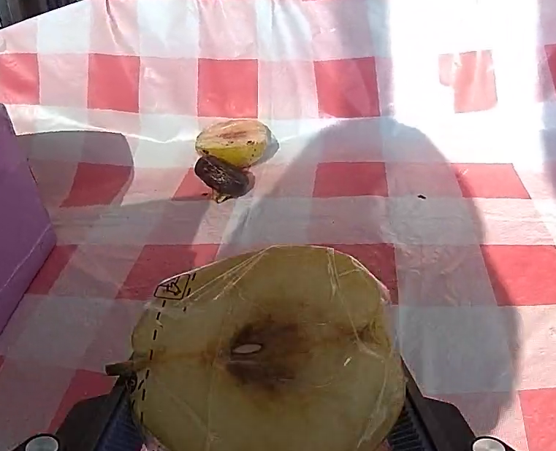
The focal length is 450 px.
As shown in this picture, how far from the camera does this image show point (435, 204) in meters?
0.309

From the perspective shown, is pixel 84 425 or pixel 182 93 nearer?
pixel 84 425

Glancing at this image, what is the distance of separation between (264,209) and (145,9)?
0.210 meters

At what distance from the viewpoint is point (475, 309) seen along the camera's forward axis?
22.6 cm

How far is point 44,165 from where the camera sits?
1.304 ft

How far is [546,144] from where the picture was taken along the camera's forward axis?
0.342 meters

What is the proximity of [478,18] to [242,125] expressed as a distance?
0.764 feet

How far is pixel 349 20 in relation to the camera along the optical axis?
35.6 cm

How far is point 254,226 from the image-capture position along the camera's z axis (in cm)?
31.0

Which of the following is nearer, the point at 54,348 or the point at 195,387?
the point at 195,387

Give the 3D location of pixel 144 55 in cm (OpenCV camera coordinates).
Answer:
(-11.9, -15.4, 37.4)

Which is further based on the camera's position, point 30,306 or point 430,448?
point 30,306

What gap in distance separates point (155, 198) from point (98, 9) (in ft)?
0.606

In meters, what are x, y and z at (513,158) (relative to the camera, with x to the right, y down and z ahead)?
(0.204, -0.060, 0.349)

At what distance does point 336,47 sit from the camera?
368 millimetres

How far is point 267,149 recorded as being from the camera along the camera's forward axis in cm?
39.8

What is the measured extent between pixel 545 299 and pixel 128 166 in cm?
35.6

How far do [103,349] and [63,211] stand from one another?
182 millimetres

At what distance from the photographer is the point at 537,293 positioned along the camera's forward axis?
0.747ft

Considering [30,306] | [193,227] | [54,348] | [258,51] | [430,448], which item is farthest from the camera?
[258,51]

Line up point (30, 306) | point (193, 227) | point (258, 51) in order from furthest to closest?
point (258, 51) > point (193, 227) > point (30, 306)

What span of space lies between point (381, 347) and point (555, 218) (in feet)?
0.855

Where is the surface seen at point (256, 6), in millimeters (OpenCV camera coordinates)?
(-18, -187, 352)
